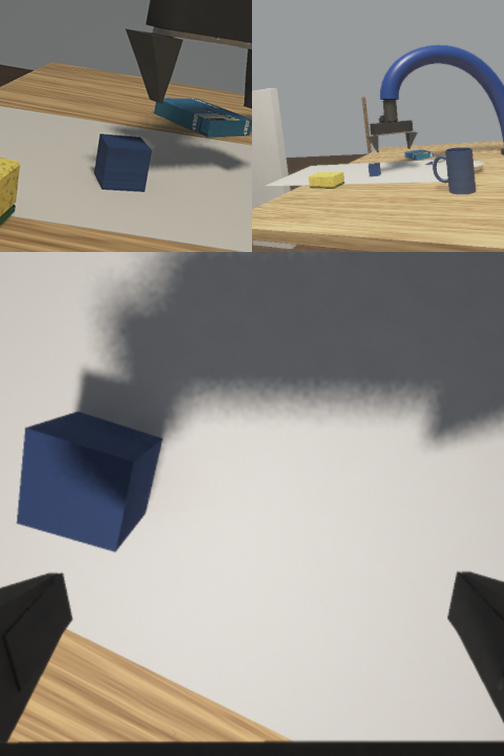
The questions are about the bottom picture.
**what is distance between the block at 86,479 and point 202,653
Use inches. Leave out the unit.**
4.9

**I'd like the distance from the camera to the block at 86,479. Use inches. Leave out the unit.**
5.6

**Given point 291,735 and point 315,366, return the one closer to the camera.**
point 315,366

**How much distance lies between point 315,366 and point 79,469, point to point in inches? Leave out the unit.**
4.0

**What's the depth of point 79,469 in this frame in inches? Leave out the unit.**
5.5

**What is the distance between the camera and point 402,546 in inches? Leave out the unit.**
7.4

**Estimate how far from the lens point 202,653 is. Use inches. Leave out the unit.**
8.6

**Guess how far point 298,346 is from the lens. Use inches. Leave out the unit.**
6.2

